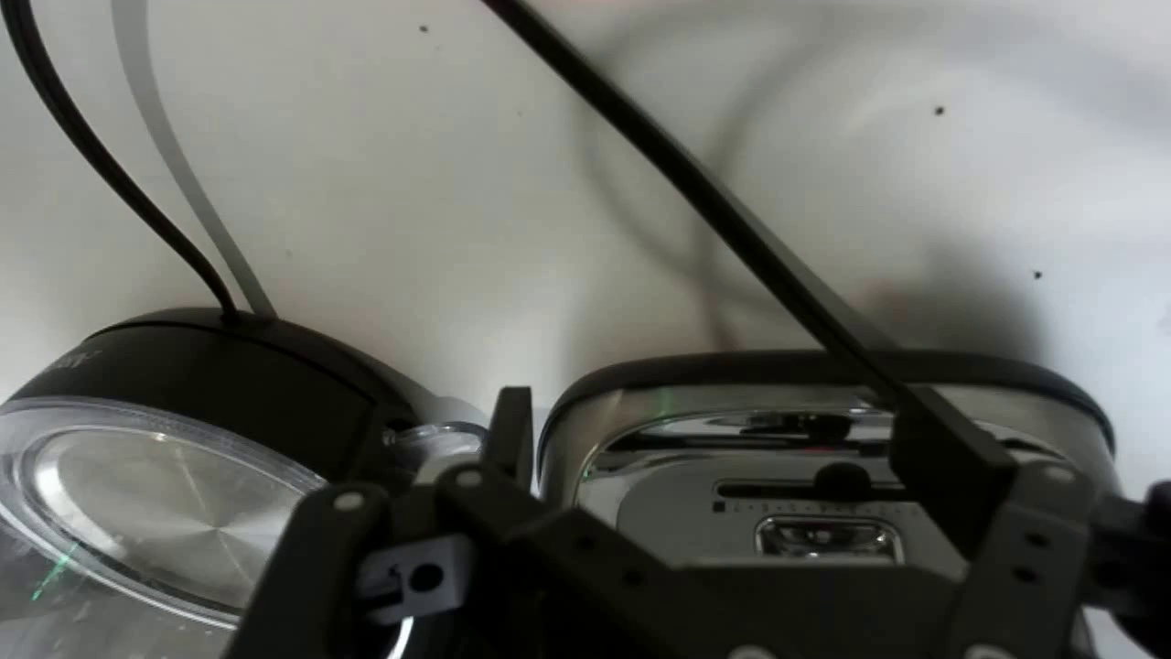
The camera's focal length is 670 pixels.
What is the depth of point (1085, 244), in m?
0.18
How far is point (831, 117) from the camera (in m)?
0.17
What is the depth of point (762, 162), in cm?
17.8
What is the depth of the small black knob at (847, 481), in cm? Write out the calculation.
True span: about 1.5 cm
Endpoints: (814, 481), (870, 481)
Apparent span = 870 - 814 = 56 px
Distance from the camera = focal length * true span / apparent span = 670 * 1.5 / 56 = 17.9 cm
